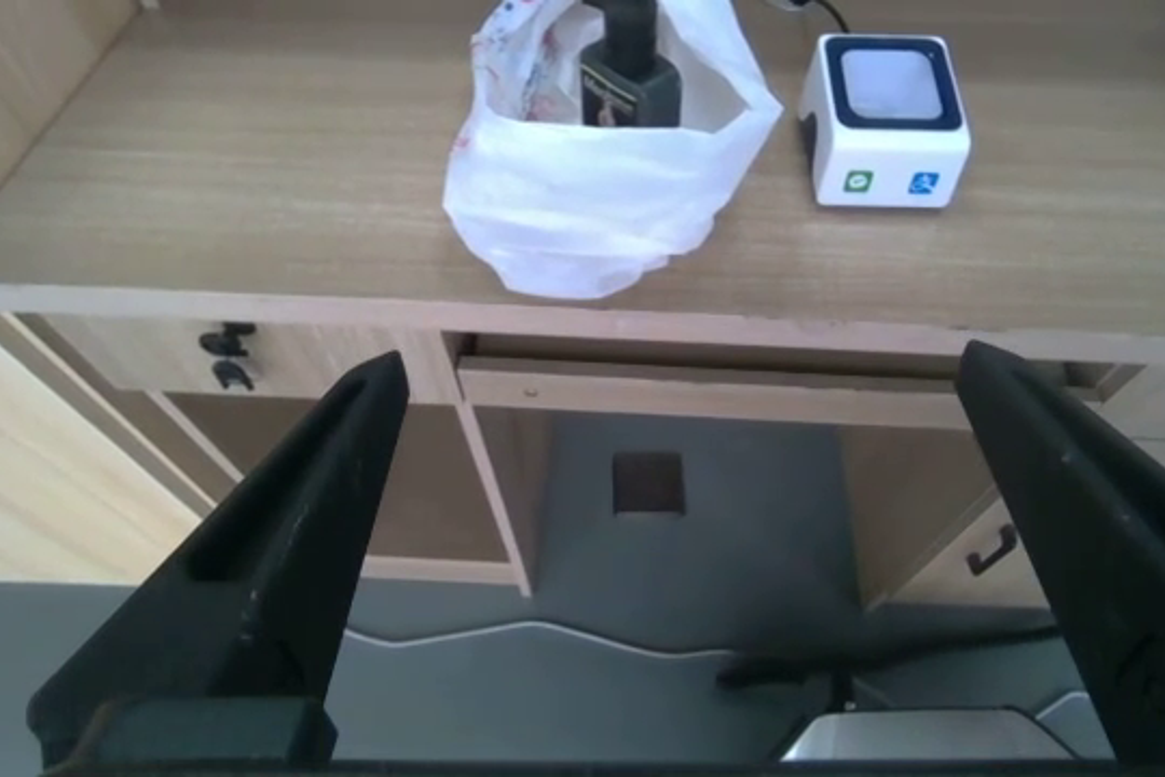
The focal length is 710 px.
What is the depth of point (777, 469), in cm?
115.1
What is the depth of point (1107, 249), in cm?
47.7
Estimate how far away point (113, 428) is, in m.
0.614
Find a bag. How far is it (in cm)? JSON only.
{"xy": [568, 184], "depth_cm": 36.8}
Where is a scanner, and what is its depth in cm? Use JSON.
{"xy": [892, 119], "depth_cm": 45.4}
